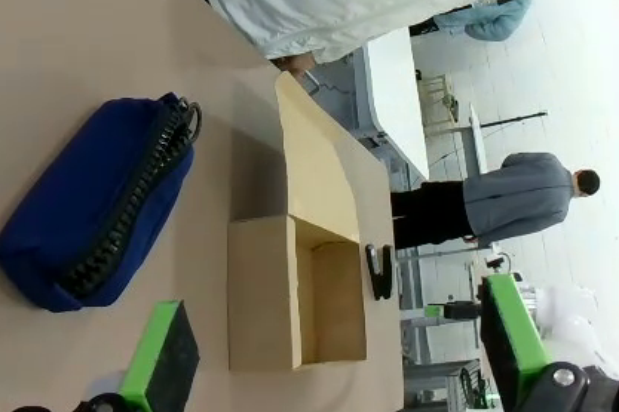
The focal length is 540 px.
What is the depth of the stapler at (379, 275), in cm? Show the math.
Real size ≈ 11.2 cm
Edges: (379, 248), (379, 300)
Apparent size = 300 - 248 = 52 px
Distance = focal length × real size / apparent size = 540 × 11.2 / 52 = 116.3 cm
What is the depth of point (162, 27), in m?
0.587
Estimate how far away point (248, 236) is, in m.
0.635
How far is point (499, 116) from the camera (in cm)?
460.8
